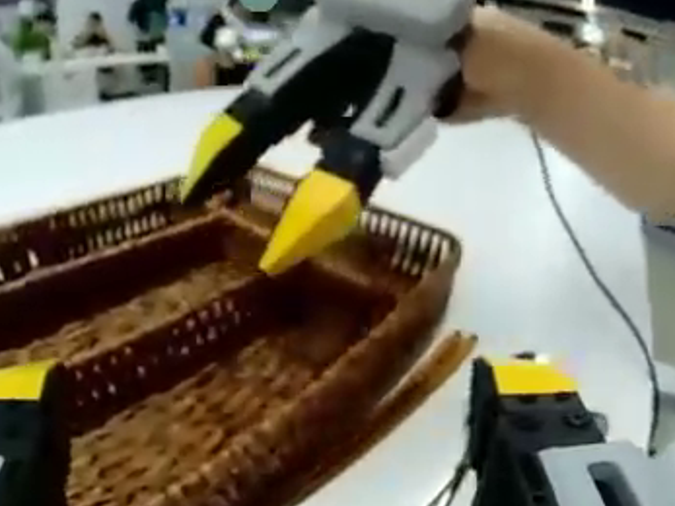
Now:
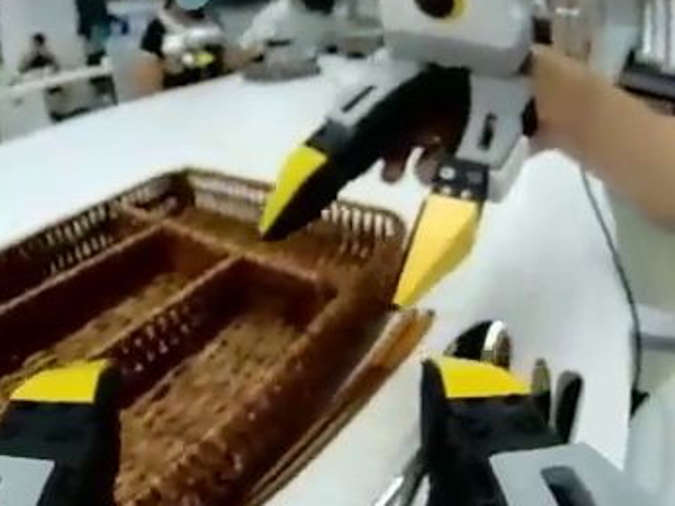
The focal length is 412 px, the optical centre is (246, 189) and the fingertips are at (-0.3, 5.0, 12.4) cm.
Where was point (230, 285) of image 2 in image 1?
[290, 282]
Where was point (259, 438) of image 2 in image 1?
[304, 436]
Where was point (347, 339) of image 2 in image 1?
[398, 350]
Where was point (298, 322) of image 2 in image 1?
[359, 326]
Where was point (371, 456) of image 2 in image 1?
[406, 469]
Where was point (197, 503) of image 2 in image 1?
[233, 493]
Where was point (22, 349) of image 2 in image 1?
[60, 316]
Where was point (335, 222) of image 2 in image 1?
[391, 236]
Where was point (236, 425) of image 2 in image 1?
[294, 420]
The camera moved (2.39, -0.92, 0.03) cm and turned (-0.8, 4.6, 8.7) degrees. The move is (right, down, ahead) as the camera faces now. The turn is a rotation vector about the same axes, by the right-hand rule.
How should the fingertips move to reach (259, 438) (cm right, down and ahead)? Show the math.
Match in image 1: (304, 436)
Lens distortion: too large to triangulate
Estimated depth ~ 16.2 cm
Right of the camera ~ 0.6 cm
Down from the camera ~ 11.3 cm
Offset = (right, down, depth) - fingertips = (0.6, 11.3, 16.2) - (-0.3, 5.0, 12.4) = (0.9, 6.3, 3.8) cm
Between the fingers? no
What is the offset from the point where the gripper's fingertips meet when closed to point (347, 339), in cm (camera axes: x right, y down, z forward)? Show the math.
Match in image 1: (398, 350)
Lens distortion: too large to triangulate
Estimated depth ~ 21.5 cm
Right of the camera ~ 5.6 cm
Down from the camera ~ 8.4 cm
Offset = (right, down, depth) - fingertips = (5.6, 8.4, 21.5) - (-0.3, 5.0, 12.4) = (5.9, 3.4, 9.1) cm
Between the fingers? no
